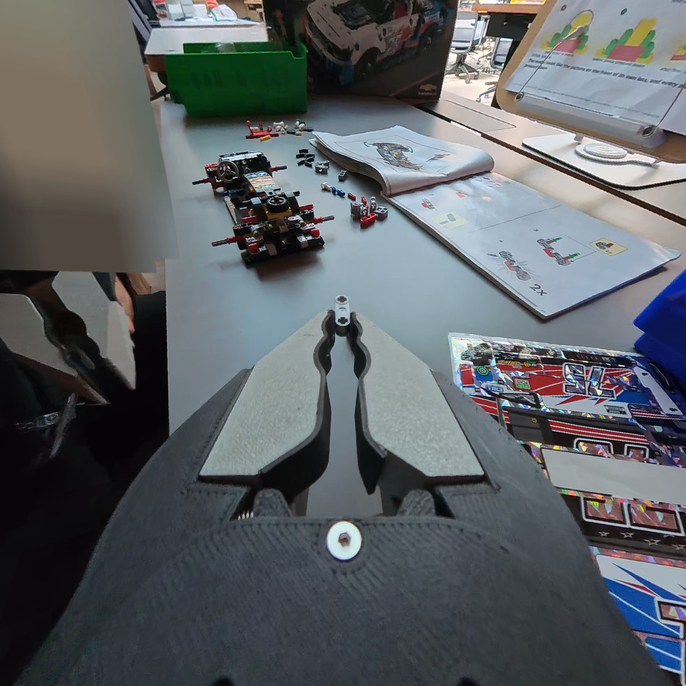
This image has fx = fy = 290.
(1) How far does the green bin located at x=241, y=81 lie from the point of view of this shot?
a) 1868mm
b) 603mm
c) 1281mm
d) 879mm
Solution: b
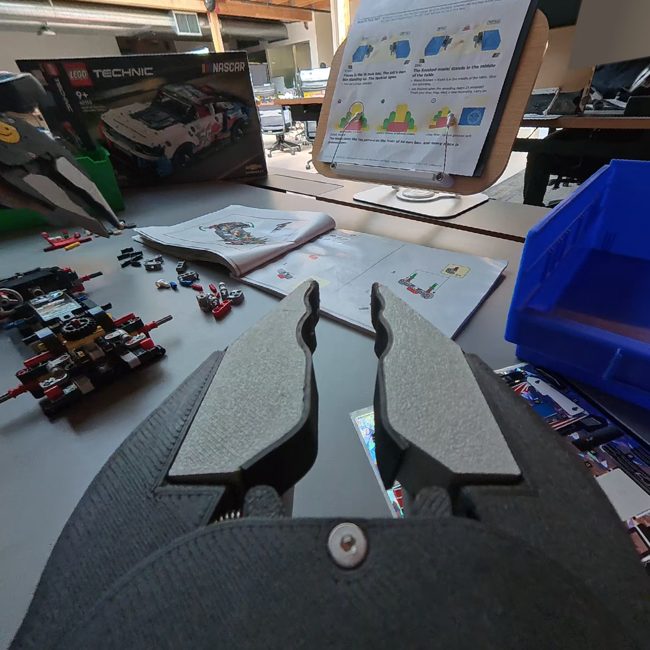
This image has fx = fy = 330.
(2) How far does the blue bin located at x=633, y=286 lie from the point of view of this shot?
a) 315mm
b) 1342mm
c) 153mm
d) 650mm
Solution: a
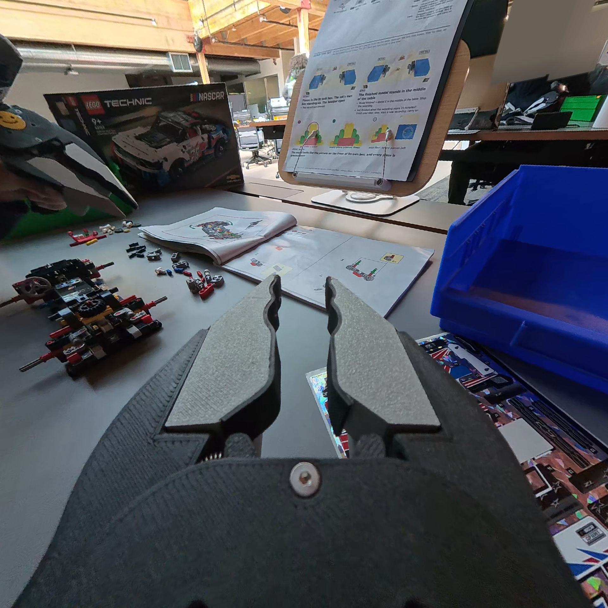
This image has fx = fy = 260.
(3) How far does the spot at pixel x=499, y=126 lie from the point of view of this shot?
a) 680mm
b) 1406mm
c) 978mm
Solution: b
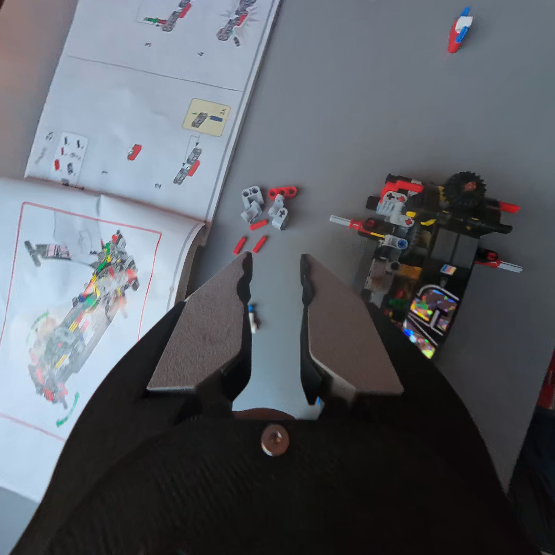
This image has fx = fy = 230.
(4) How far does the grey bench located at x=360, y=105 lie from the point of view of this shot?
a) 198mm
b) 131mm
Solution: a
